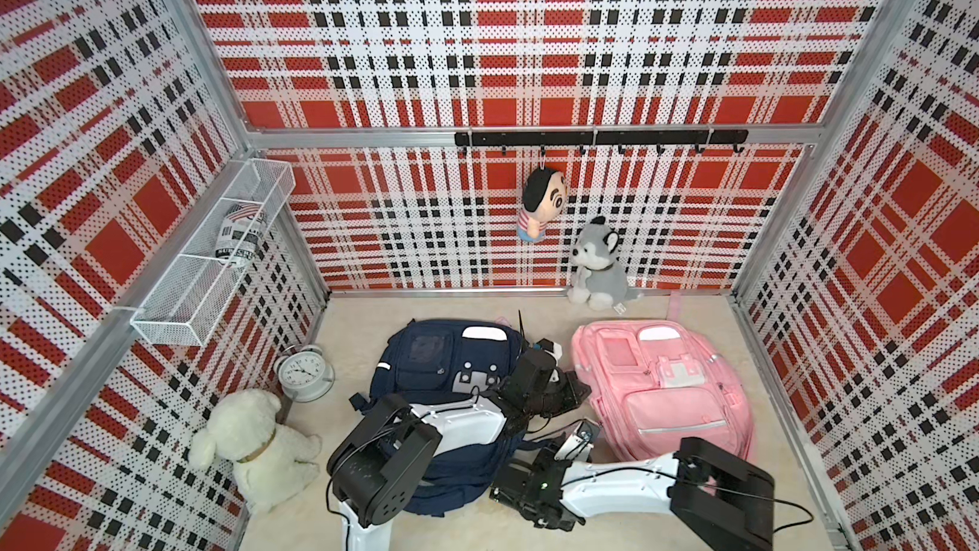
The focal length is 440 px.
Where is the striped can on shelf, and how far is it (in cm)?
(242, 229), 76.3 cm
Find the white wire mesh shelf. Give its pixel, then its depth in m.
(183, 308), 0.694 m
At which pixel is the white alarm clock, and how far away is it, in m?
(306, 375), 1.012 m
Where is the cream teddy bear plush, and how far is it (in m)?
(272, 464), 0.814 m
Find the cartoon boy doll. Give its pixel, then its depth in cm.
(544, 190), 92.1 cm
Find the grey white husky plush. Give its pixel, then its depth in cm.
(597, 272), 111.5 cm
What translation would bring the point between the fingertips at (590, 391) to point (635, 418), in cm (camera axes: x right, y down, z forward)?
8.7, 5.2, -1.7
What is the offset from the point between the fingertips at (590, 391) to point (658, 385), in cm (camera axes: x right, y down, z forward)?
15.9, -0.5, 6.5
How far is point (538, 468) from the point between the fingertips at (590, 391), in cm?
20.0
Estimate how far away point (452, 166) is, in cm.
99.2
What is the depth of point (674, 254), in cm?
121.3
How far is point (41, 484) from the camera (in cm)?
53.3
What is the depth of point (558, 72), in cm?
83.7
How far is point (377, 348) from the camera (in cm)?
113.1
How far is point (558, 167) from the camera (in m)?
0.988
